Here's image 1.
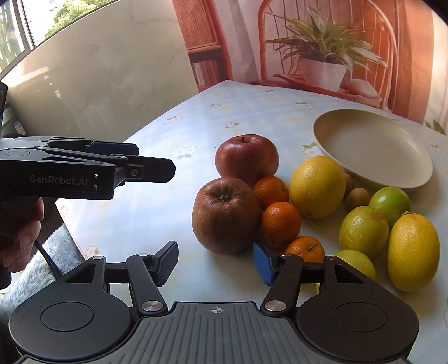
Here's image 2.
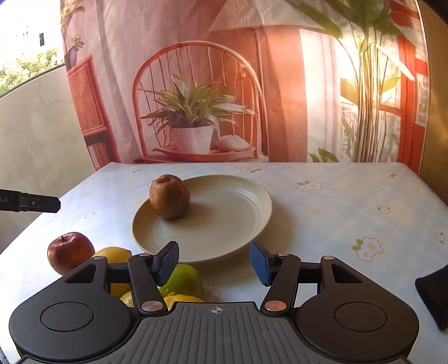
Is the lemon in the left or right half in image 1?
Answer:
Right
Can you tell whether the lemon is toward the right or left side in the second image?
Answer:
Left
